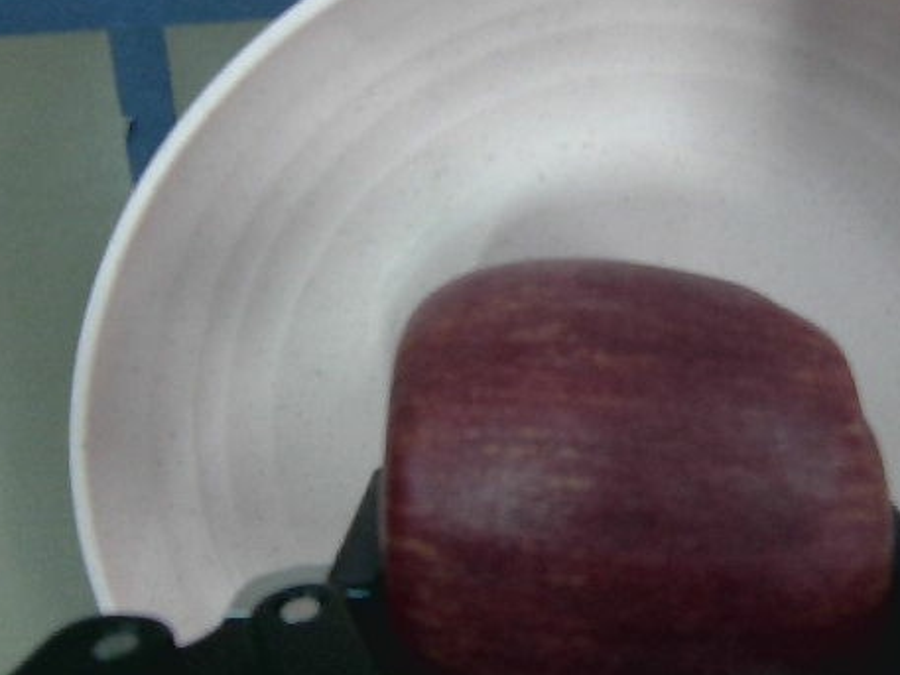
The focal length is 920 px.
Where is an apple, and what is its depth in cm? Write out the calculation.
Location: (639, 532)
Opposite edges: (382, 505), (890, 511)
Size in the image = sqrt((890 - 382)**2 + (511 - 505)**2) = 508 px
Actual size ~ 6.3 cm
Depth = focal length * actual size / size in the image = 920 * 6.3 / 508 = 11.4 cm
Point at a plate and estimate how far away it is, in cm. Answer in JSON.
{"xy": [769, 89], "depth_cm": 15.8}
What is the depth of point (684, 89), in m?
0.159
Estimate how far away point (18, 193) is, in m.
0.171
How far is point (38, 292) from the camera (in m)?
0.177
